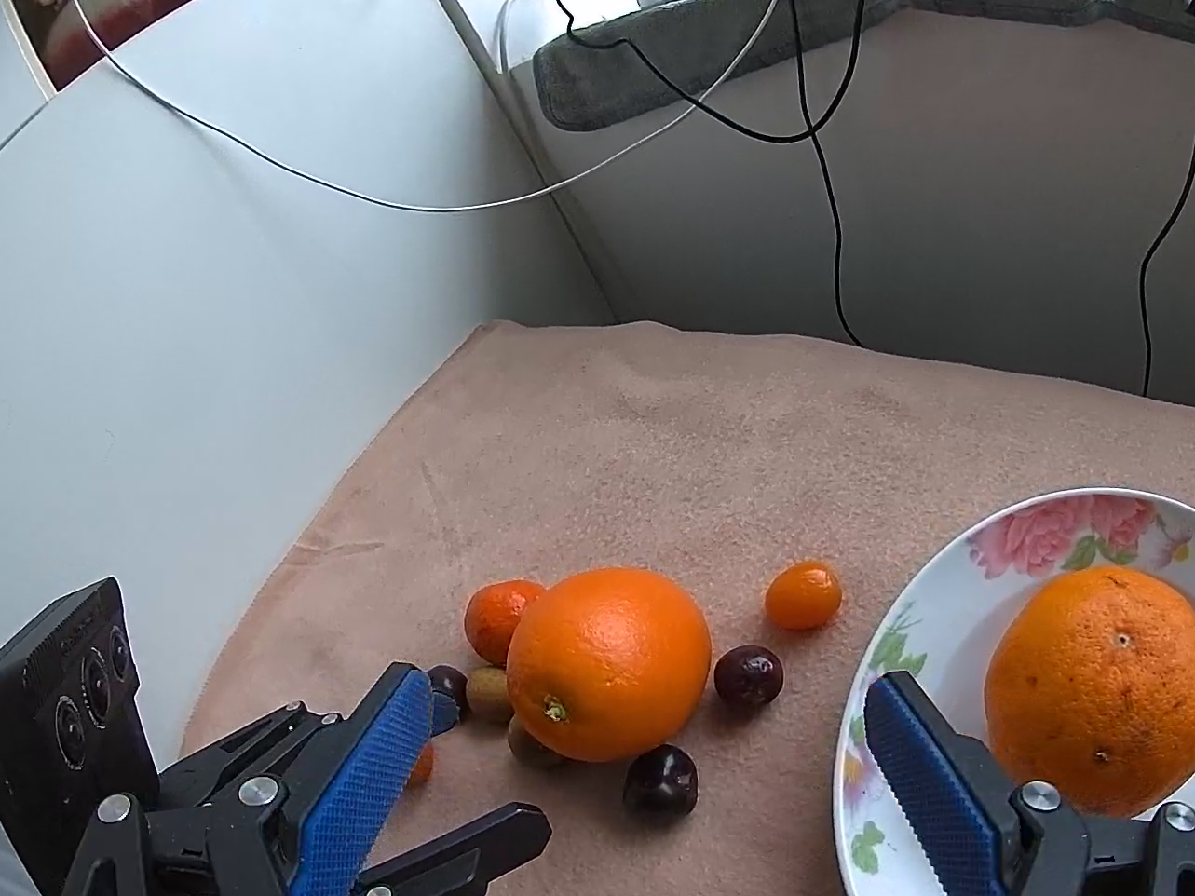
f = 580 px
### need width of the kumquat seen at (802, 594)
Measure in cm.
about 2.9 cm

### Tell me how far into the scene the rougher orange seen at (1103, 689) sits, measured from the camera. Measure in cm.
about 9.7 cm

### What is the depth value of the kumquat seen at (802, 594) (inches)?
about 7.6 in

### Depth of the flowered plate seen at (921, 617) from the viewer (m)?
about 0.161 m

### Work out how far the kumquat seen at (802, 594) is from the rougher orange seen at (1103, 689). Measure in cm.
about 11.0 cm

